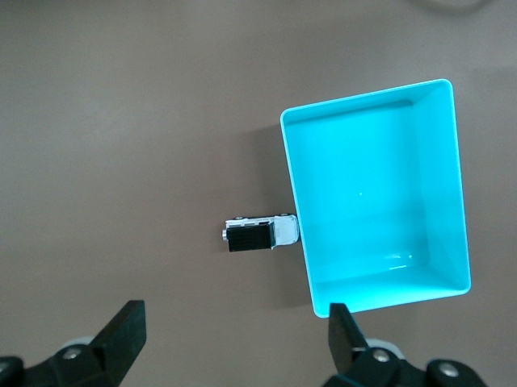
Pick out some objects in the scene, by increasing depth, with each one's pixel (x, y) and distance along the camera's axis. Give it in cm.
white toy car: [241, 233], 51.6 cm
blue plastic bin: [376, 181], 55.0 cm

